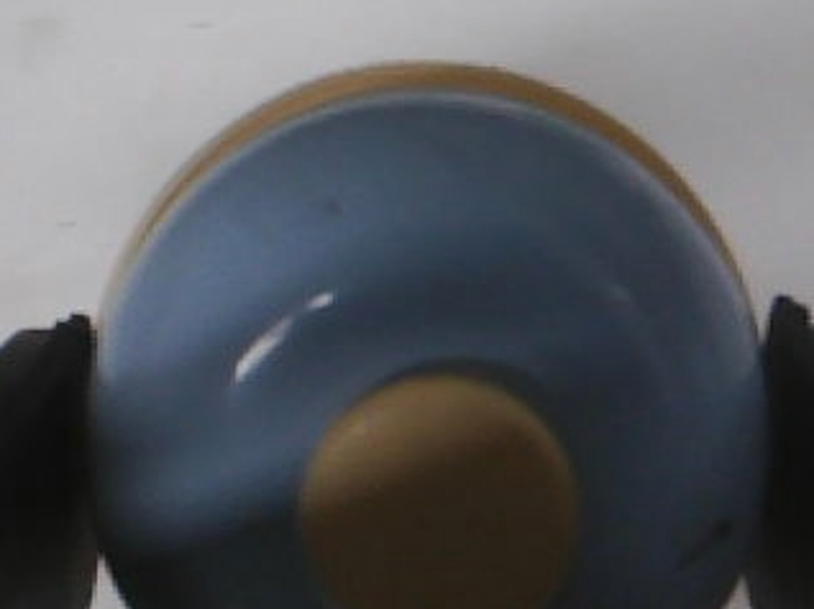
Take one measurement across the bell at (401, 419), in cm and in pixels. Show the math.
Real size ≈ 5.3 cm
Edge pixels: (93, 419), (764, 419)
Size in pixels = 764 - 93 = 671 px
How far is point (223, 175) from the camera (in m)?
0.098
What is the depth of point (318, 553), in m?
0.087
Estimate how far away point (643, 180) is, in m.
0.099
